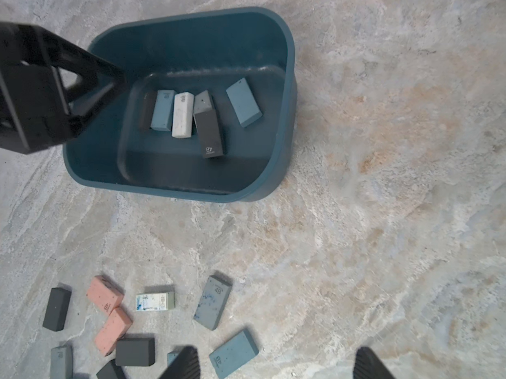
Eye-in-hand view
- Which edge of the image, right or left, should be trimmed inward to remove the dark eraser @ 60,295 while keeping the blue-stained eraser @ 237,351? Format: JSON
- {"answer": "left"}
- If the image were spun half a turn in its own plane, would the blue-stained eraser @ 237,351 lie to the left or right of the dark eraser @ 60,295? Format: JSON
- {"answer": "left"}
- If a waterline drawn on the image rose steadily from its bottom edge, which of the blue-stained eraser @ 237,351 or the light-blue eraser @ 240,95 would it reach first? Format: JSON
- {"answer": "the blue-stained eraser"}
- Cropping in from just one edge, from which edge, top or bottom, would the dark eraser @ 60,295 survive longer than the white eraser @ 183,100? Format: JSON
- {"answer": "top"}
